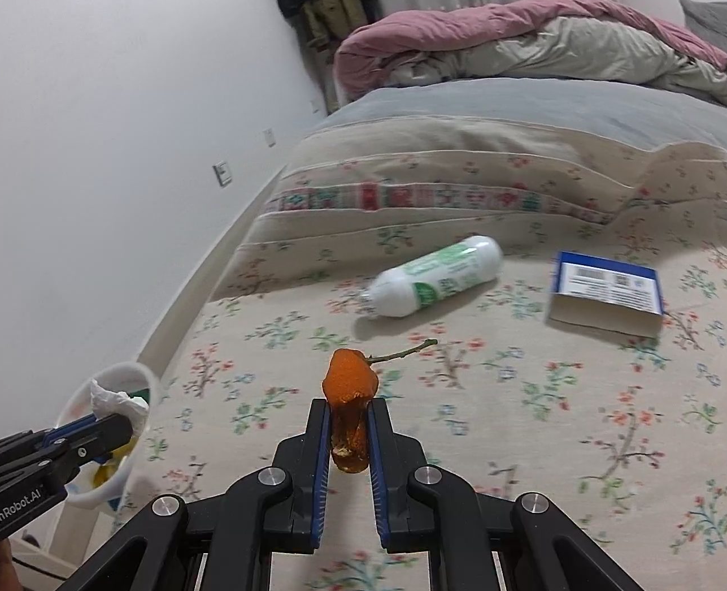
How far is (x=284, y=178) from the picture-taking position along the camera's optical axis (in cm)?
32.5

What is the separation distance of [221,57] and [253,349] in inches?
57.65

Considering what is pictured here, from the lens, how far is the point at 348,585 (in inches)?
5.12

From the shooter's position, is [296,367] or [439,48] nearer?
[296,367]

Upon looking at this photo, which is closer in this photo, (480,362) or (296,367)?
(480,362)

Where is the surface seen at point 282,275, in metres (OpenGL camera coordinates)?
(-0.080, 0.020, -0.340)

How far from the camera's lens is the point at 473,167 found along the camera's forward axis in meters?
0.278

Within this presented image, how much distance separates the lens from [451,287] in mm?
257

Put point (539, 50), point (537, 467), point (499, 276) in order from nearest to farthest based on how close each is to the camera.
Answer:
point (537, 467)
point (499, 276)
point (539, 50)

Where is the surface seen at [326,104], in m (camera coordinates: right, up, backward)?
(-0.272, 1.510, -2.440)

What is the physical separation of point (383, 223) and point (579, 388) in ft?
0.672

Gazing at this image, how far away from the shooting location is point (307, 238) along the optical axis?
31.5 centimetres

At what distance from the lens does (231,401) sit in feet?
0.804

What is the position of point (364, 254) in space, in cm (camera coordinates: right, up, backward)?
(0.1, 3.7, -31.4)

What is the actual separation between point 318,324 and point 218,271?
3.006 feet

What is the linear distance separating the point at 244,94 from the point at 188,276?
931 millimetres

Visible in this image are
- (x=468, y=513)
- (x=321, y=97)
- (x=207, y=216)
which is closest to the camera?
(x=468, y=513)

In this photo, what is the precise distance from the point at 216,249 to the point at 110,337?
50.7 centimetres

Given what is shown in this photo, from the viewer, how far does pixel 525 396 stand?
191 mm

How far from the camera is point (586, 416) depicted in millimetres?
169

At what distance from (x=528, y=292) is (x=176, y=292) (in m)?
0.924

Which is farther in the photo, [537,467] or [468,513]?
[537,467]

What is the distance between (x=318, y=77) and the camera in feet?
7.627
